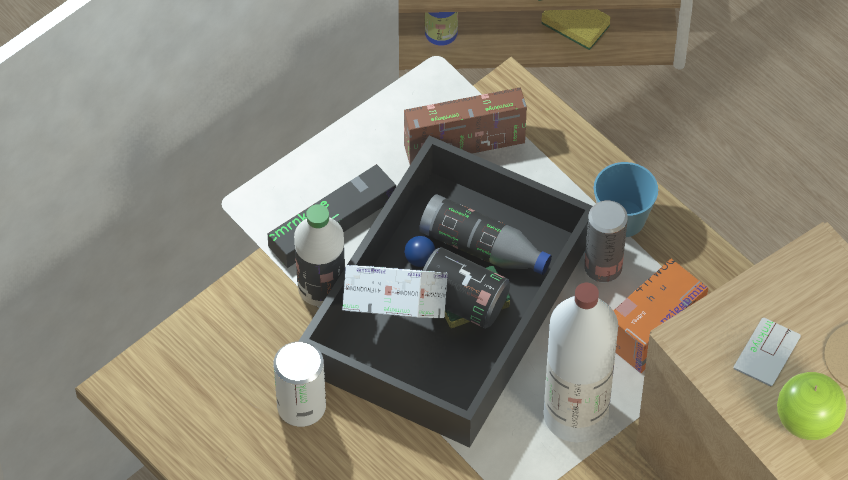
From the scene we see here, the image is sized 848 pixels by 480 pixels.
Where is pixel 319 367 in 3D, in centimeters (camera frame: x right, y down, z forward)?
(-13.7, 16.8, 388.4)

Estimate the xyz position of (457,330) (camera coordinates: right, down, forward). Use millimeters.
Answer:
(46, 124, 4052)

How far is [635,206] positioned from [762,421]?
600mm

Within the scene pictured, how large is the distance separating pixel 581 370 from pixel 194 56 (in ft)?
2.574

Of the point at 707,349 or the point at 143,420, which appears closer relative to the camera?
the point at 707,349

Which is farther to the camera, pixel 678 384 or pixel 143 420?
pixel 143 420

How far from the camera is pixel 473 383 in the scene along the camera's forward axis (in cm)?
400.6

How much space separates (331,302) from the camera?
13.096ft

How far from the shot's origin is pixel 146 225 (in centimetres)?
441.0

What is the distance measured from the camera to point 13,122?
13.004 feet

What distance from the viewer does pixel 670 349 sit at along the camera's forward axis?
3.694 meters

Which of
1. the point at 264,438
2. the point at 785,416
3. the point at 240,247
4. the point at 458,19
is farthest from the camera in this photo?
the point at 458,19

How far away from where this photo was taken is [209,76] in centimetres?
425.7

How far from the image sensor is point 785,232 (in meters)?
5.191

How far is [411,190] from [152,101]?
0.393 m

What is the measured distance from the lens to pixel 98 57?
401.0 cm

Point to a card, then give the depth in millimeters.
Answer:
[767, 351], 3692 millimeters

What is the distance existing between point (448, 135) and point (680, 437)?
61.7cm
